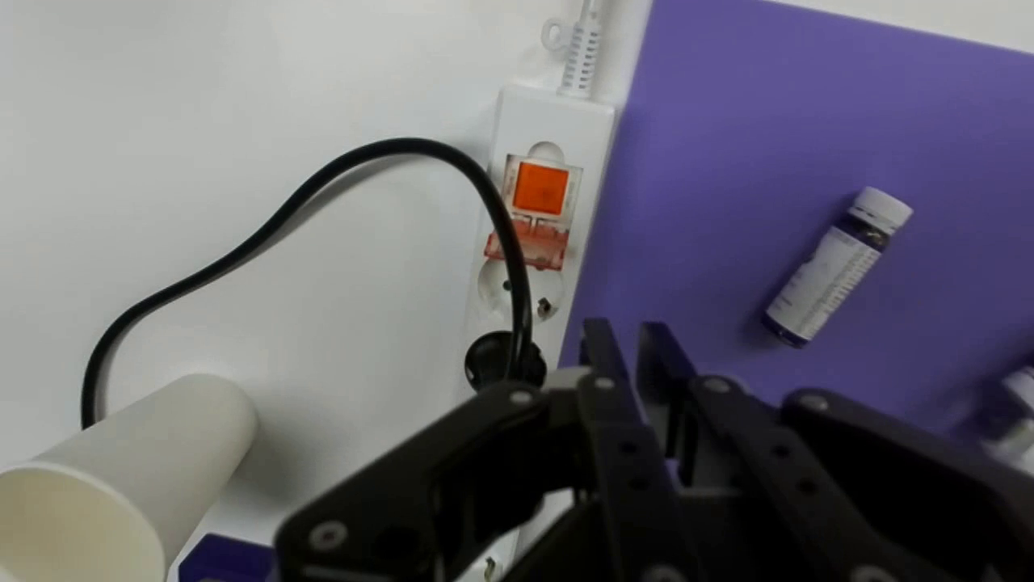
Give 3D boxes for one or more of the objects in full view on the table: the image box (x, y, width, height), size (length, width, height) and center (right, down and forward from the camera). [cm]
small vial: [763, 187, 150, 161], [7.6, 2.3, 2.3], [14.5, -1.3, 27.5] cm

